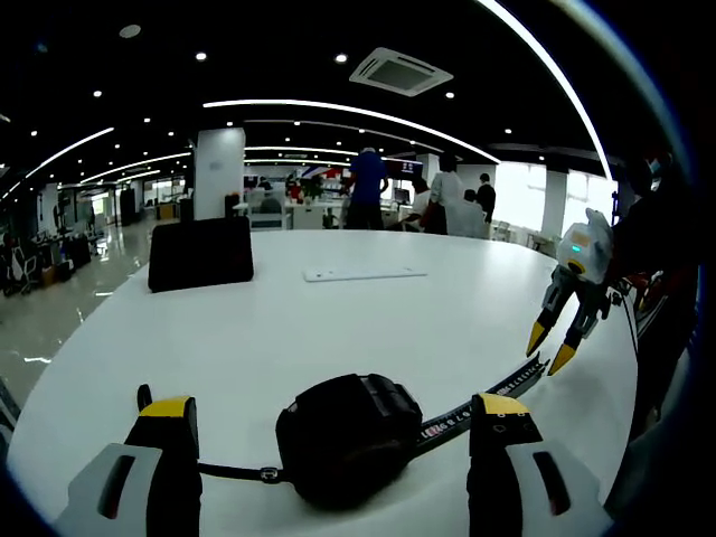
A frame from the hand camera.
pixel (524, 393)–the tape measure case located at (356, 440) distance (inches): 9.0
pixel (524, 393) vs the tape measure case located at (356, 440) nearer: tape measure case located at (356, 440)
Euclidean pixel (251, 417)–pixel (467, 444) (inches): 7.3
distance between pixel (283, 228) and pixel (161, 332) (inches): 107.7
dist pixel (482, 231) to pixel (520, 319) (inches): 61.4
distance camera to pixel (251, 417) (inches): 6.6
